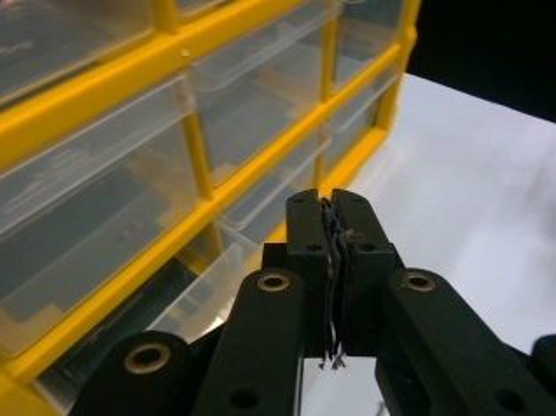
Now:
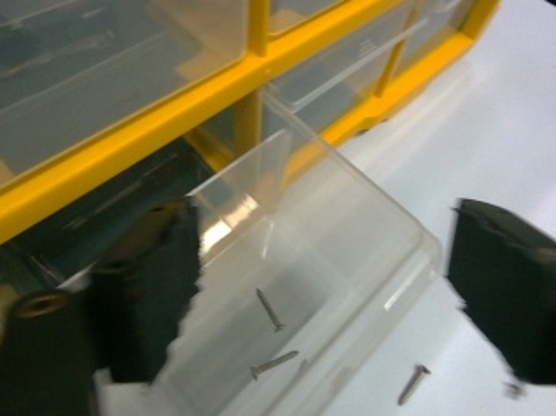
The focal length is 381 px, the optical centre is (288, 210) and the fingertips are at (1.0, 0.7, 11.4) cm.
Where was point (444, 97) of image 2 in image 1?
[374, 177]
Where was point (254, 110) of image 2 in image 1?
[214, 232]
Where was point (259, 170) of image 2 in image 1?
[228, 270]
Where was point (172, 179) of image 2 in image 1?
[165, 287]
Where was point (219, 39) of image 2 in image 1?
[180, 195]
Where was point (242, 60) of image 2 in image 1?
[197, 207]
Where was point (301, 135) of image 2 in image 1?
[247, 246]
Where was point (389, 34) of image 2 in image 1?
[304, 156]
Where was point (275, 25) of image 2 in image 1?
[215, 178]
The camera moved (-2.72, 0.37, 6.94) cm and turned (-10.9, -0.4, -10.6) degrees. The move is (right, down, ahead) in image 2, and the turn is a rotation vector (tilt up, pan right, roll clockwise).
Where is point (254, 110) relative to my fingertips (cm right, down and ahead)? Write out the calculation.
Match in image 1: (214, 232)
Lens distortion: small
Corrected for the turn = (214, 232) rotated by (10.9, 0.4, 10.6) degrees = (220, 146)
Disparity in y = 146 - 110 = 36 px
Pixels from centre = 146 - 210 = -64 px
Depth = (focal length * move down - pixels from centre * move ahead) / disparity = (381 * 0.37 - (-64) * 6.94) / 36 = (140.97 - (-444.16)) / 36 = 585.13 / 36 = 16.3 cm
Right of the camera = (x - centre x) * depth / focal length = (254 - 288) * 16.3 / 381 = -1.5 cm
Down from the camera = (y - centre y) * depth / focal length = (110 - 210) * 16.3 / 381 = -4.3 cm
Offset = (right, down, depth) - fingertips = (-1.5, -4.3, 16.3) - (1.0, 0.7, 11.4) = (-2.5, -5.0, 4.9) cm
Would closing now pinch that exact spot? no
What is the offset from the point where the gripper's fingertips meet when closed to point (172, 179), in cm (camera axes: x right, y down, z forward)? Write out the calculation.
Match in image 1: (165, 287)
Lens distortion: small
Corrected for the turn = (165, 287) rotated by (10.9, 0.4, 10.6) degrees = (164, 191)
Disparity in y = 191 - 179 = 12 px
Pixels from centre = 191 - 210 = -19 px
Depth = (focal length * move down - pixels from centre * move ahead) / disparity = (381 * 0.37 - (-19) * 6.94) / 12 = (140.97 - (-131.86)) / 12 = 272.83 / 12 = 22.7 cm
Right of the camera = (x - centre x) * depth / focal length = (172 - 288) * 22.7 / 381 = -6.9 cm
Down from the camera = (y - centre y) * depth / focal length = (179 - 210) * 22.7 / 381 = -1.8 cm
Offset = (right, down, depth) - fingertips = (-6.9, -1.8, 22.7) - (1.0, 0.7, 11.4) = (-7.9, -2.5, 11.3) cm
Would closing now pinch that exact spot? no
